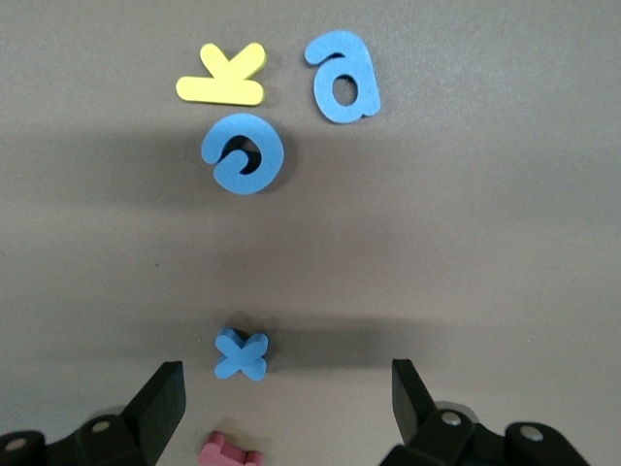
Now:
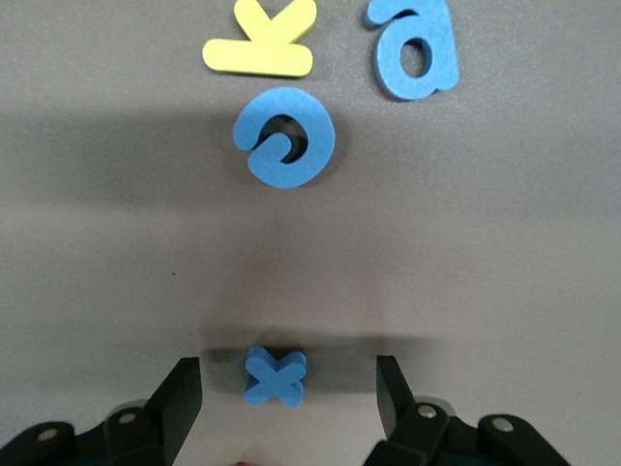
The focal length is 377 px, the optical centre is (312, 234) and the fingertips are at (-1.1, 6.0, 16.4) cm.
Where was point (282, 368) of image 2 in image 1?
[246, 346]
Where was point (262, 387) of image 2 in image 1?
[230, 363]
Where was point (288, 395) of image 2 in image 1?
[252, 370]
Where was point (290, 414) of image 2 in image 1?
[255, 386]
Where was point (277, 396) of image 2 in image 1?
[243, 371]
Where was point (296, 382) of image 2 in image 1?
[259, 359]
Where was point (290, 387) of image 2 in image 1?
[254, 363]
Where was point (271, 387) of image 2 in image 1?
[237, 363]
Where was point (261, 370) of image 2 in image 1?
[228, 347]
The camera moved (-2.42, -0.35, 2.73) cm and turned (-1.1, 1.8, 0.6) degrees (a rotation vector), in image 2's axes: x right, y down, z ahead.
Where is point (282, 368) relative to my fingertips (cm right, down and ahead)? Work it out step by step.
In image 1: (246, 346)
Lens distortion: small
Corrected for the turn = (246, 346) rotated by (1.1, -1.8, -0.6) degrees = (235, 340)
Parallax in x = 235 - 282 = -47 px
Pixels from centre = 235 - 312 = -77 px
Depth = (focal length × move right - pixels from centre × move ahead) / parallax = (377 × (-2.42) - (-77) × 2.73) / (-47) = (-912.34 - (-210.21)) / (-47) = -702.13 / (-47) = 14.9 cm
Right of the camera = (x - centre x) × depth / focal length = (282 - 312) × 14.9 / 377 = -1.2 cm
Down from the camera = (y - centre y) × depth / focal length = (368 - 234) × 14.9 / 377 = 5.3 cm
From the fingertips = (right, down, depth) - fingertips = (-1.2, 5.3, 14.9) - (-1.1, 6.0, 16.4) = (-0.1, -0.7, -1.5) cm
Would the fingertips close on that exact spot? yes
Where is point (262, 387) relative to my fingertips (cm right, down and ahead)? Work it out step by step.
In image 1: (230, 363)
Lens distortion: small
Corrected for the turn = (230, 363) rotated by (1.1, -1.8, -0.6) degrees = (219, 357)
Parallax in x = 219 - 262 = -43 px
Pixels from centre = 219 - 312 = -93 px
Depth = (focal length × move right - pixels from centre × move ahead) / parallax = (377 × (-2.42) - (-93) × 2.73) / (-43) = (-912.34 - (-253.89)) / (-43) = -658.45 / (-43) = 15.3 cm
Right of the camera = (x - centre x) × depth / focal length = (262 - 312) × 15.3 / 377 = -2.0 cm
Down from the camera = (y - centre y) × depth / focal length = (387 - 234) × 15.3 / 377 = 6.2 cm
From the fingertips = (right, down, depth) - fingertips = (-2.0, 6.2, 15.3) - (-1.1, 6.0, 16.4) = (-0.9, 0.2, -1.1) cm
Would the fingertips close on that exact spot? yes
